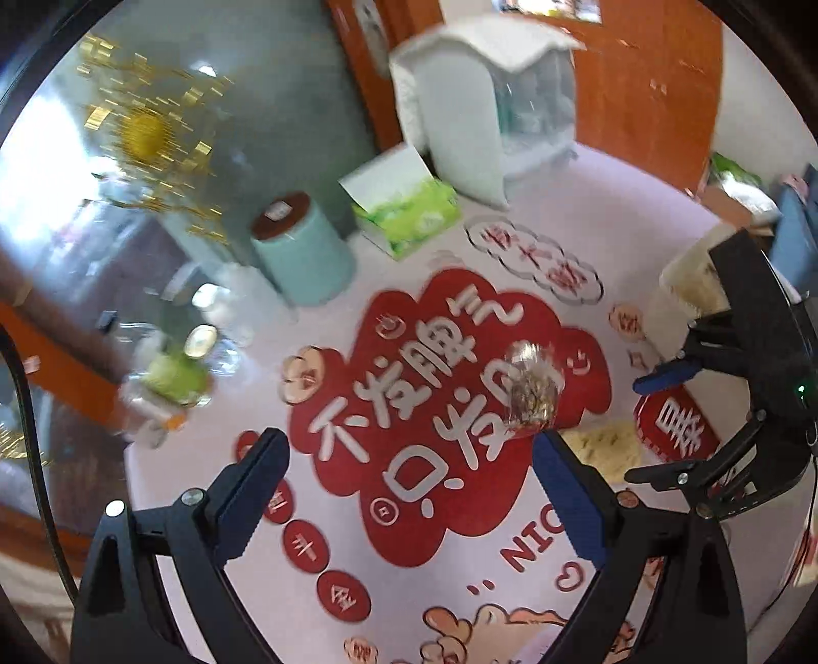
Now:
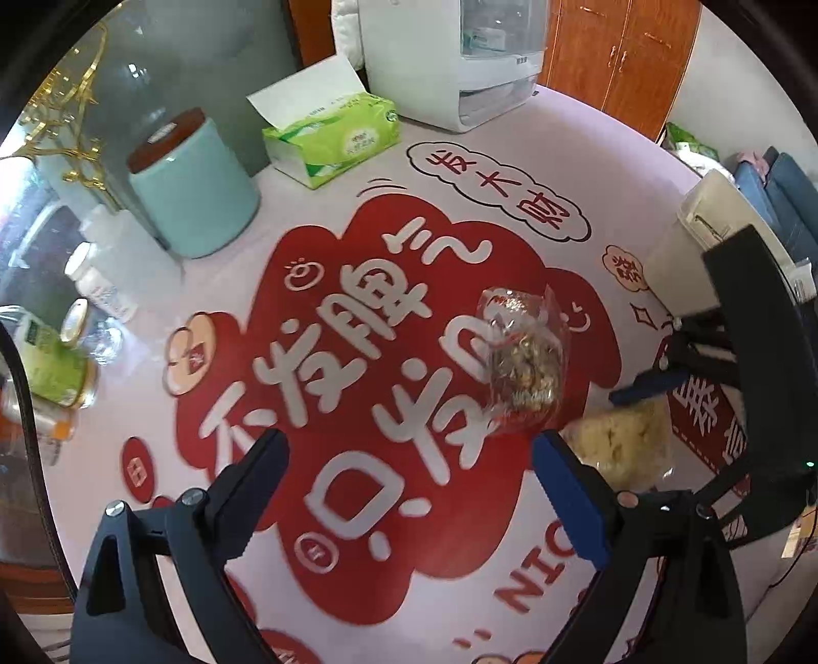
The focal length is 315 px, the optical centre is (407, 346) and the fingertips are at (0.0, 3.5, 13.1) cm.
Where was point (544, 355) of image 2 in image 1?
[544, 389]
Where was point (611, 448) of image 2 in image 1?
[585, 450]
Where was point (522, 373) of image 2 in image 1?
[529, 400]
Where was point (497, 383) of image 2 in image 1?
[514, 406]
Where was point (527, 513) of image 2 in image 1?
[528, 495]
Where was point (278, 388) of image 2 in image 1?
[370, 403]
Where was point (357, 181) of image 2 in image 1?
[428, 252]
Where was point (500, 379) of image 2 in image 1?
[515, 404]
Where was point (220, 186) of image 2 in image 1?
[326, 256]
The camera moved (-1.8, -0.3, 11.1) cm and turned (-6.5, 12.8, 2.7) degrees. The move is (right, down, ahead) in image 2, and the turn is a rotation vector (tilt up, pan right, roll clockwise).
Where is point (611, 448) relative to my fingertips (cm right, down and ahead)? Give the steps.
Same point in image 1: (585, 450)
Lens distortion: noticeable, but triangulation still works here
Corrected for the turn = (585, 450) rotated by (6.5, -12.8, -2.7) degrees = (501, 398)
Parallax in x = 501 - 611 = -110 px
Pixels from centre = 501 - 407 = 94 px
Depth = (focal length * move right - pixels from centre * move ahead) / parallax = (315 * (-1.8) - 94 * 11.1) / (-110) = (-567 - 1043.4) / (-110) = -1610.4 / (-110) = 14.6 cm
Right of the camera ~ 11.7 cm
Down from the camera ~ 5.9 cm
From the fingertips = (right, down, depth) - fingertips = (11.7, 5.9, 14.6) - (0.0, 3.5, 13.1) = (11.7, 2.4, 1.5) cm
Between the fingers? no
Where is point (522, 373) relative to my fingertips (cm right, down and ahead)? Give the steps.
Same point in image 1: (529, 400)
Lens distortion: too large to triangulate
Depth by eye ~ 17.5 cm
Right of the camera ~ 6.7 cm
Down from the camera ~ 1.6 cm
From the fingertips = (right, down, depth) - fingertips = (6.7, 1.6, 17.5) - (0.0, 3.5, 13.1) = (6.7, -1.9, 4.4) cm
Between the fingers? no
